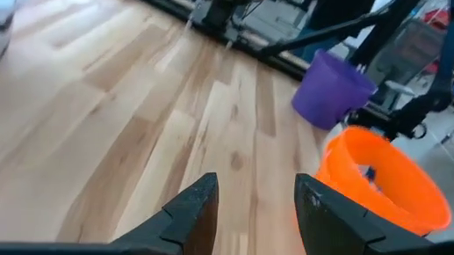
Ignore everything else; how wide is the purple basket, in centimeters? ~11.9 centimetres
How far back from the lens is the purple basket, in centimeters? ~54.2 centimetres
